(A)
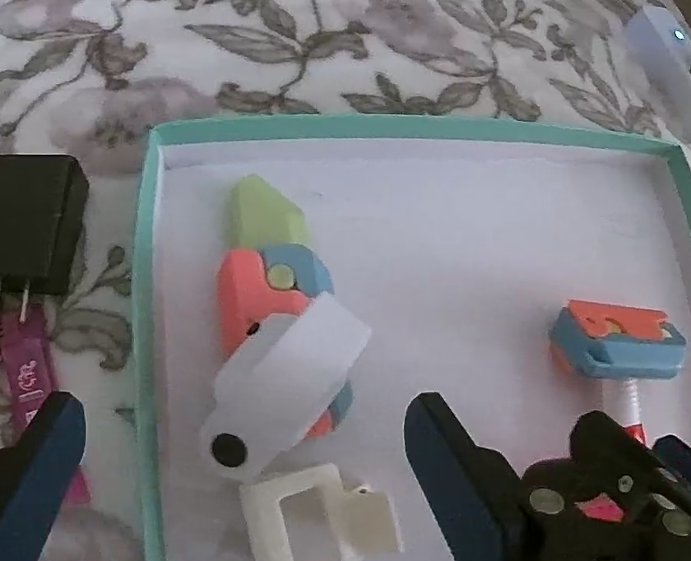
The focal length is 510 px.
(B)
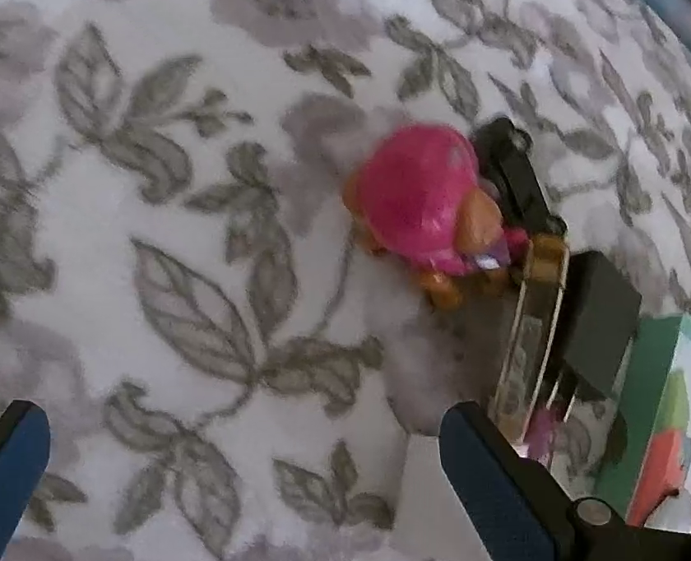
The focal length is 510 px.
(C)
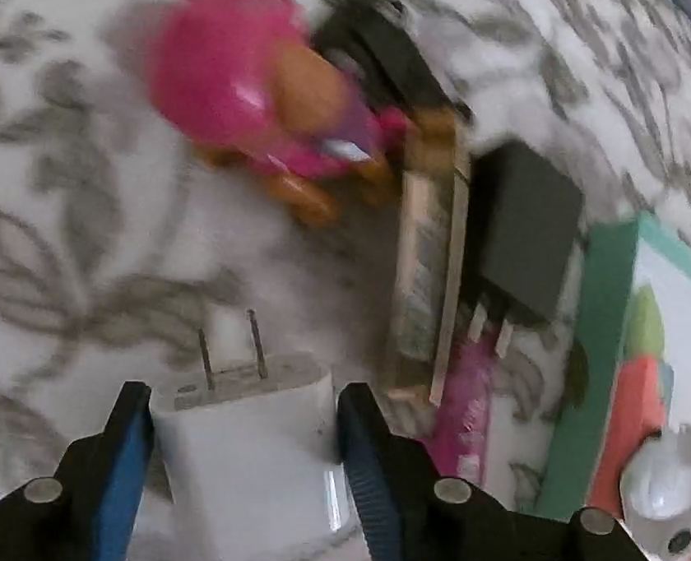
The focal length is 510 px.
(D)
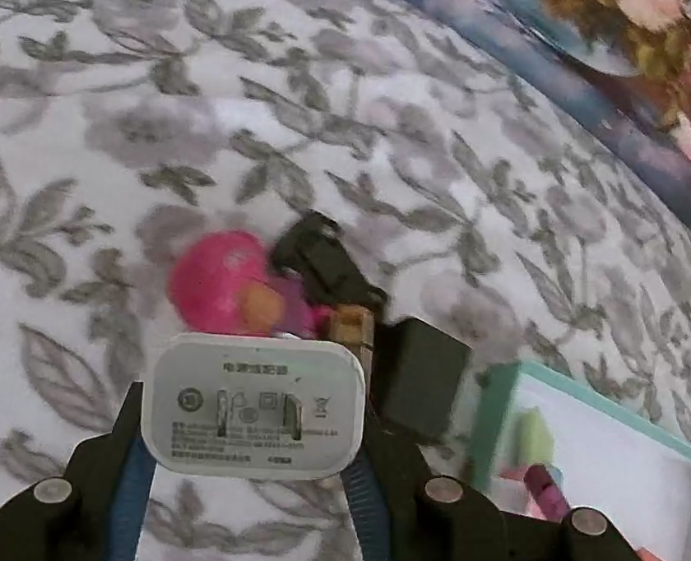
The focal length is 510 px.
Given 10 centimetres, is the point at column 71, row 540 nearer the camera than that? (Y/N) Y.
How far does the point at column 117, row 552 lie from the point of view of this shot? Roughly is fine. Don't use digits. Six centimetres.
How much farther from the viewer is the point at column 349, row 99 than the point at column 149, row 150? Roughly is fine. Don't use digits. Seven centimetres.
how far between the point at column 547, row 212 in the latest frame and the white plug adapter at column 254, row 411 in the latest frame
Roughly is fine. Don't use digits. Thirty-three centimetres.
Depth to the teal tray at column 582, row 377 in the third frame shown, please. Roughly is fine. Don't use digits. Eighteen centimetres.
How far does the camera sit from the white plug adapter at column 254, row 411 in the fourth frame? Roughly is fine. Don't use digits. Eight centimetres.
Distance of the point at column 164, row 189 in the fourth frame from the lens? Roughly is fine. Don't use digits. Twenty-four centimetres.
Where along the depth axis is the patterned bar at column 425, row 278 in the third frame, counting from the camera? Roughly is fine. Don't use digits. Thirteen centimetres.
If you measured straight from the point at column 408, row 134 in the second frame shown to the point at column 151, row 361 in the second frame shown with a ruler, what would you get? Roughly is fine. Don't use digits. Ten centimetres.
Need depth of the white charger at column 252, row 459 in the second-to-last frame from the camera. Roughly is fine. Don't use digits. Ten centimetres.
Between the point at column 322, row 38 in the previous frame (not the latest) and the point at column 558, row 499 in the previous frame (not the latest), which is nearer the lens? The point at column 322, row 38 in the previous frame (not the latest).
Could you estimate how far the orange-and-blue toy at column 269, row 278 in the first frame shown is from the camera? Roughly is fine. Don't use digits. Eighteen centimetres.
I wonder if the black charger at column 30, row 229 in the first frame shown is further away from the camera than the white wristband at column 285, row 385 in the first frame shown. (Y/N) Y.
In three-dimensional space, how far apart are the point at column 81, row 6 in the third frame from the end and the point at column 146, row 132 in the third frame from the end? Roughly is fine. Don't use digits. Seven centimetres.
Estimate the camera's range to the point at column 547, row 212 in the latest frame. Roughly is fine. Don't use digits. Thirty-five centimetres.
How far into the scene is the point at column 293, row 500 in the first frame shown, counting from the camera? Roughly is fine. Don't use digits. Fifteen centimetres.
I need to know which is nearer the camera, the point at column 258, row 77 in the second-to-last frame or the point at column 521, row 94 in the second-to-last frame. The point at column 258, row 77 in the second-to-last frame.
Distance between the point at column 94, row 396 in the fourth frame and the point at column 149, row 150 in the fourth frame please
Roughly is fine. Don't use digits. Thirteen centimetres.
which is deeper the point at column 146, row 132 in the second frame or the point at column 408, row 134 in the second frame The point at column 146, row 132 in the second frame.
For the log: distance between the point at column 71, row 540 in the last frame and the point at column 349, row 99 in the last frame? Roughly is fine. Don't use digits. Thirty centimetres.
